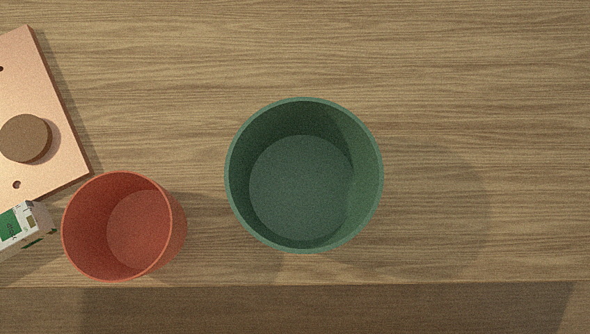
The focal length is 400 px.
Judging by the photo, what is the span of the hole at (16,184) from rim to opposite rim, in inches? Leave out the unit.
0.4

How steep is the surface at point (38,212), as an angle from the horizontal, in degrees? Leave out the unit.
90

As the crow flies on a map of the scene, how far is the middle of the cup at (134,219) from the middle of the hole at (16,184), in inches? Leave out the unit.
5.6

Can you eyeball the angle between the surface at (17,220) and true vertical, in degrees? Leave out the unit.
90

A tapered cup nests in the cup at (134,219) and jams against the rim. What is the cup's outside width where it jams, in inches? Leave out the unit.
3.7

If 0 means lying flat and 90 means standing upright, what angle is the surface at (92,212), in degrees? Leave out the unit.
85

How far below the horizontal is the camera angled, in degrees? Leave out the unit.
79

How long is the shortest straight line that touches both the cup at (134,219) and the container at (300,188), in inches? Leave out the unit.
2.0

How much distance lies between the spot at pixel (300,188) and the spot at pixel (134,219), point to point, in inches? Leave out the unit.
6.9

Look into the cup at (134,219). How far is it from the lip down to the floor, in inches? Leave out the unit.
2.8

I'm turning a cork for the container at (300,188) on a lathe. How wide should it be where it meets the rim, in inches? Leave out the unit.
5.1

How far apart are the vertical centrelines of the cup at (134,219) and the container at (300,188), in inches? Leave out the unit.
6.6

